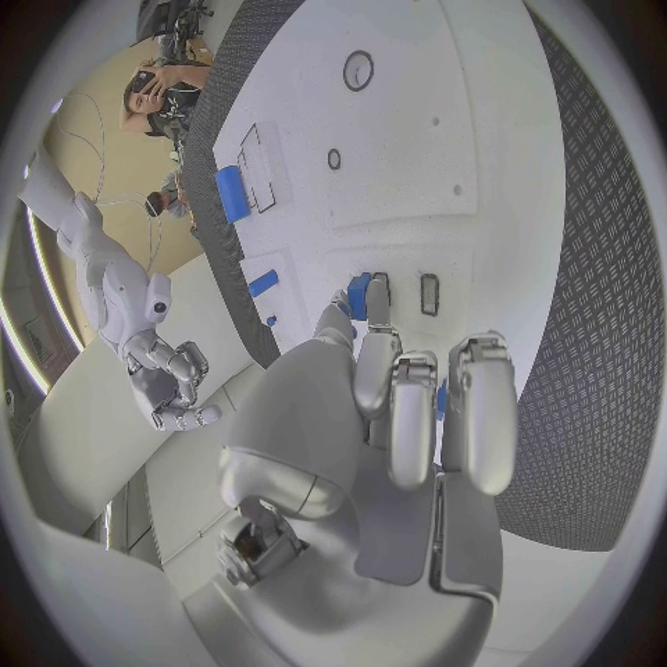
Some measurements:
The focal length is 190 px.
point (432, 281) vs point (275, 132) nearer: point (432, 281)
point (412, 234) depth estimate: 10.3 centimetres
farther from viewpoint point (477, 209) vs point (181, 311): point (181, 311)
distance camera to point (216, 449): 106.8 centimetres
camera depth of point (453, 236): 8.8 centimetres
